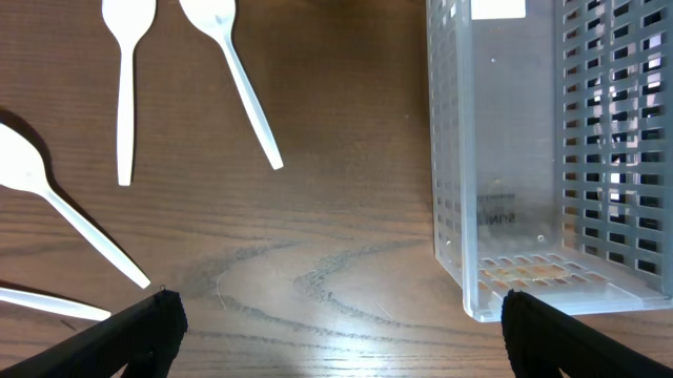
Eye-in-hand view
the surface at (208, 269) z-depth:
27.0 centimetres
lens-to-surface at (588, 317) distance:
29.9 centimetres
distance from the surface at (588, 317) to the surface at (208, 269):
32.9 centimetres
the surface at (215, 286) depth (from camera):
27.2 centimetres
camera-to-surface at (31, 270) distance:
26.0 centimetres
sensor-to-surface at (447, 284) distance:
28.5 centimetres
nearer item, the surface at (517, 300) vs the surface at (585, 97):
the surface at (517, 300)
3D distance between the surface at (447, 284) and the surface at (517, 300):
20.9 centimetres
